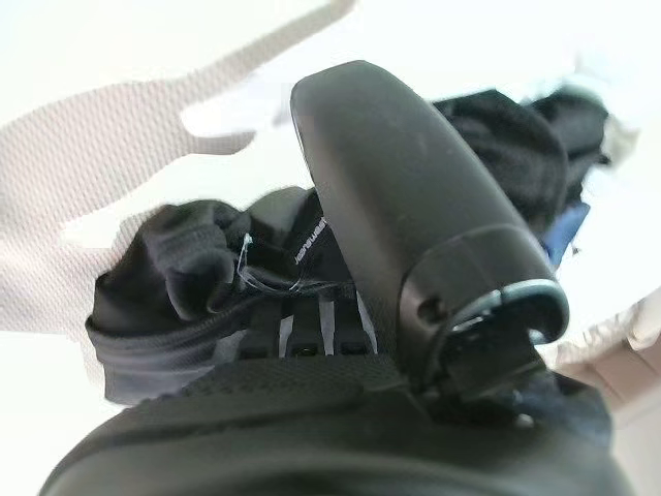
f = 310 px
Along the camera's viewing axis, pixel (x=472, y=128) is 5.7 inches out.
